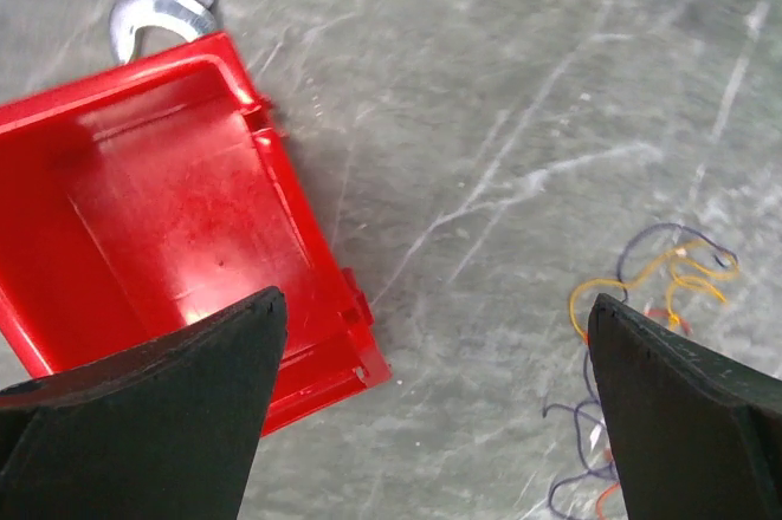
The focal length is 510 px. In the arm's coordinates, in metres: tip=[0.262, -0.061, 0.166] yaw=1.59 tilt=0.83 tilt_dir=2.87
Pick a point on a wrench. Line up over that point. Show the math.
Wrench: pixel (169, 5)
Where the gripper would land: (369, 243)
Error right in the picture ≈ -0.099 m
Error up in the picture ≈ 0.119 m
Picture right, in the arm's axes = (cos(yaw), sin(yaw)) = (cos(1.59), sin(1.59)) = (-0.019, 1.000)
Picture up, in the arm's axes = (-sin(yaw), cos(yaw)) = (-1.000, -0.019)
Move = error right × picture right + error up × picture up = -0.099 × (-0.019, 1.000) + 0.119 × (-1.000, -0.019) = (-0.117, -0.101) m
New position = tip + move = (0.262, -0.061) + (-0.117, -0.101) = (0.145, -0.162) m
Length of the move = √((-0.117)² + (-0.101)²) = 0.155 m
Lined up to begin with (within 0.02 m)? 0.155 ≥ 0.02, so no
